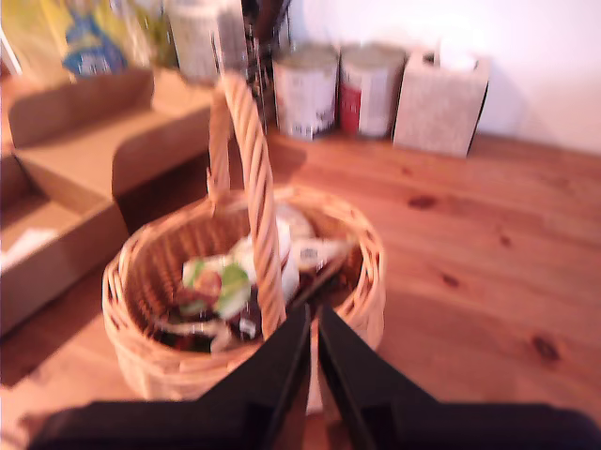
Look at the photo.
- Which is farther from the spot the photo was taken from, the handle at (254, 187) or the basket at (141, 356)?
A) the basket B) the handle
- A
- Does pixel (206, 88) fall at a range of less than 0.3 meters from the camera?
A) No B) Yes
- A
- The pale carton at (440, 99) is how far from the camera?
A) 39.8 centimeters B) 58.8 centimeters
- B
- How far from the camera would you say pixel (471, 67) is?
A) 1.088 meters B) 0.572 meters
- B
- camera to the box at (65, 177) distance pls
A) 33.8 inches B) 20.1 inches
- B
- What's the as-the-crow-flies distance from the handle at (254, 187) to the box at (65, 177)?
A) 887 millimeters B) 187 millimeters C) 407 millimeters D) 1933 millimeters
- C
